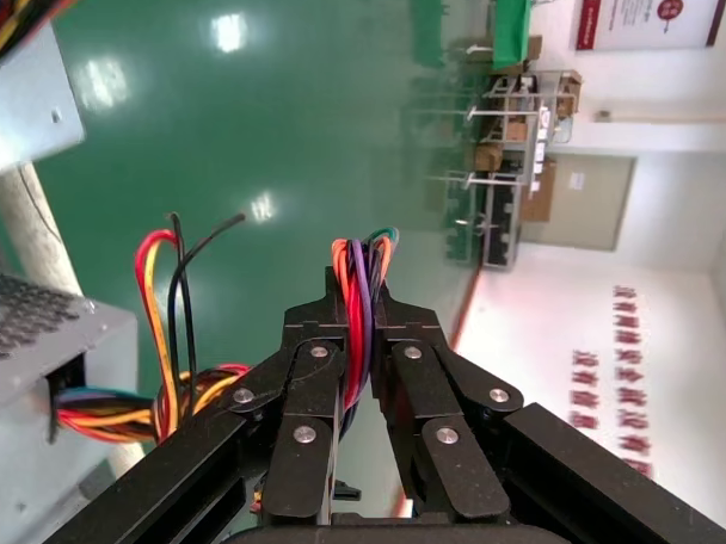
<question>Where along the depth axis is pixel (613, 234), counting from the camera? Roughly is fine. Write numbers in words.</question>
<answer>Six hundred fifteen centimetres.</answer>
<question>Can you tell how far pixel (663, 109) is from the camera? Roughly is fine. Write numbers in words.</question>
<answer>Five hundred forty-six centimetres.</answer>
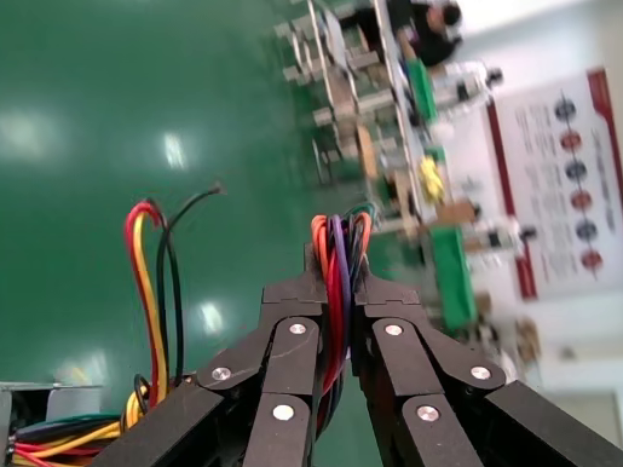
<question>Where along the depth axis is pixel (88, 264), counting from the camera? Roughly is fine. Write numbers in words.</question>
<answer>One hundred sixty-six centimetres.</answer>
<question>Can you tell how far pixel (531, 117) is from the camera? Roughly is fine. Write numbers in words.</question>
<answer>Five hundred sixty-six centimetres.</answer>
